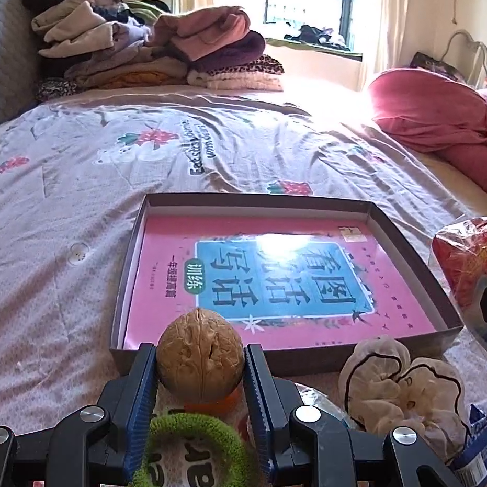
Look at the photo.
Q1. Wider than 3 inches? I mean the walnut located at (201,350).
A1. nope

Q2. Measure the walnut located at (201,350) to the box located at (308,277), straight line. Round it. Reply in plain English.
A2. approx 9 inches

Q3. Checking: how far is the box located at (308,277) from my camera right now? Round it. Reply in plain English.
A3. Around 12 inches.

